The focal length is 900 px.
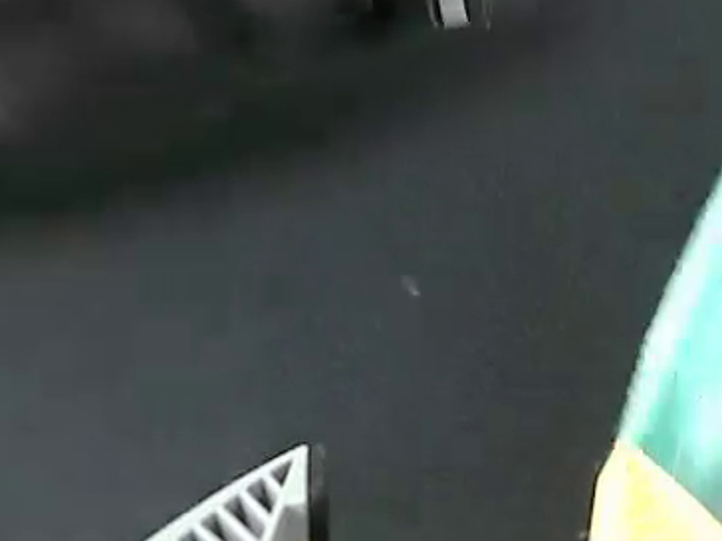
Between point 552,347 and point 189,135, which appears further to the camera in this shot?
point 189,135

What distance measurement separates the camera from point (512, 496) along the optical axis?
347mm

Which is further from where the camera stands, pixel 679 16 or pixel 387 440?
pixel 679 16

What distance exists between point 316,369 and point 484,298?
0.276 ft

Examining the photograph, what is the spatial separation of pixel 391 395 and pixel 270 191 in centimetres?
15.8

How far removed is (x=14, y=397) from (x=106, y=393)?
0.052 metres

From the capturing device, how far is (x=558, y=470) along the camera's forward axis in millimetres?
349

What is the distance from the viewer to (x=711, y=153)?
0.436m

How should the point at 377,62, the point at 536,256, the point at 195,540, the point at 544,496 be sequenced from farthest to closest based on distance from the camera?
the point at 377,62, the point at 536,256, the point at 544,496, the point at 195,540

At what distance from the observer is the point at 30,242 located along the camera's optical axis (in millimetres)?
523

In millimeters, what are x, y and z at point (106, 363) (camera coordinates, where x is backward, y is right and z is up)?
(-447, -127, -46)

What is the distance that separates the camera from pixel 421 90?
20.46 inches

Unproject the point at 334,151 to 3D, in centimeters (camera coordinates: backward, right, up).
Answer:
(-50.6, -1.5, 6.6)

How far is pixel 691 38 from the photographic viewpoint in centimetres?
49.1

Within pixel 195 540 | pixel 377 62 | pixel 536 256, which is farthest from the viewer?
pixel 377 62

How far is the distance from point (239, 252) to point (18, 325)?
0.124 meters

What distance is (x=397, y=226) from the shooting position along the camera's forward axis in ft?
1.499

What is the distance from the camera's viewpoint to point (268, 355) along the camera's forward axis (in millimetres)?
424

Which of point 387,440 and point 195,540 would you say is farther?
point 387,440

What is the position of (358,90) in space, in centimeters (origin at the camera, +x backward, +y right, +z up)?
(-53.4, -0.2, 10.5)

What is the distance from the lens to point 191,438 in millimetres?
404

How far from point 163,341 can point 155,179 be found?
0.406ft

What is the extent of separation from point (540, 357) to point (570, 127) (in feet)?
0.471
